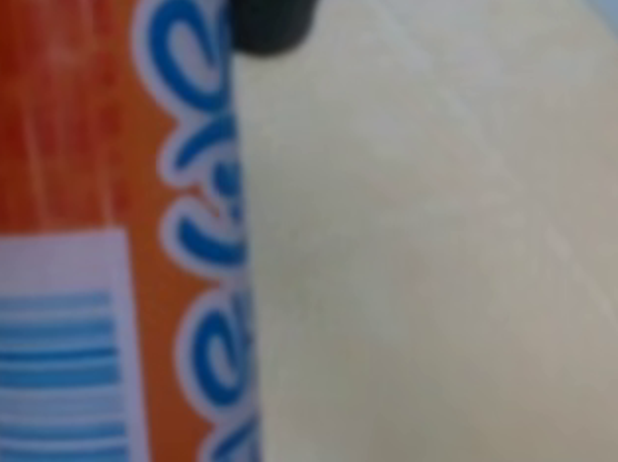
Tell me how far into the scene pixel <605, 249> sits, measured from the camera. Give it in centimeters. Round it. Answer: 46 cm
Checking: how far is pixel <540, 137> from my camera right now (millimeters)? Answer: 507 mm
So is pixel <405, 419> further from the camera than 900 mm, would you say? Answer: No
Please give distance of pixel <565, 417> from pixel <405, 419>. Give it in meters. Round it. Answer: 0.05 m
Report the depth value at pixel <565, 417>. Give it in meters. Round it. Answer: 0.41 m
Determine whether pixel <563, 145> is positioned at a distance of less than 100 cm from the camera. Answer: Yes
